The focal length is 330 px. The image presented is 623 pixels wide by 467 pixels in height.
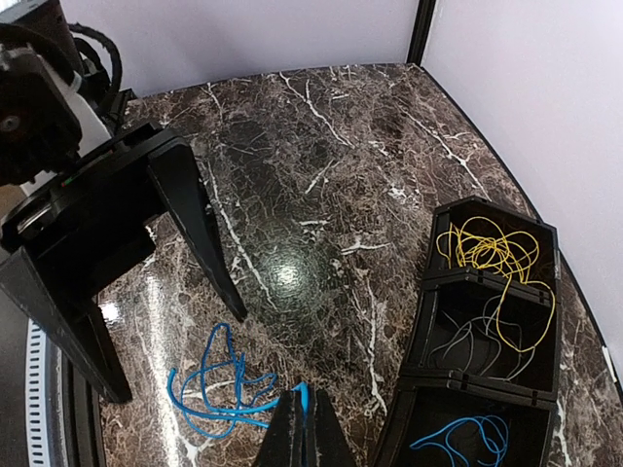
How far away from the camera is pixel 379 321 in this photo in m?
0.390

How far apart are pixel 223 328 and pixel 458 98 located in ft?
2.252

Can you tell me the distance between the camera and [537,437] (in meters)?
0.246

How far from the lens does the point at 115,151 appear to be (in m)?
0.138

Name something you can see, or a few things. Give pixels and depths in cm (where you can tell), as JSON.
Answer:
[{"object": "black tray", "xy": [421, 321], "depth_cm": 35.4}, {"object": "blue cable", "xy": [219, 394]}, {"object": "yellow cable", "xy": [492, 251]}]

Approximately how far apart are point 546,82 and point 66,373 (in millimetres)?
840

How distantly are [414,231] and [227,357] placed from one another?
1.001 ft

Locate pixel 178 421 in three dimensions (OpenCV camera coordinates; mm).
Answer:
(-139, 210, 317)

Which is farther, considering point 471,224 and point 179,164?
point 471,224

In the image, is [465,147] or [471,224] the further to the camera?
[465,147]

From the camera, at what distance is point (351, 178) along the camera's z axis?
1.688 ft

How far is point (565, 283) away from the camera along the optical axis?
413mm

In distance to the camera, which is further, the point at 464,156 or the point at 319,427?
the point at 464,156

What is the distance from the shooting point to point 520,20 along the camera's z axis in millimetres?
419

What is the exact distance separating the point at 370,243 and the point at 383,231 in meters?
0.029

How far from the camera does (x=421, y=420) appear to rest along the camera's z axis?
0.319 meters

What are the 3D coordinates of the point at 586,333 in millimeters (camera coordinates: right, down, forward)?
(436, 152, 367)

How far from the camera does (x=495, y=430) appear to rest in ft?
0.997
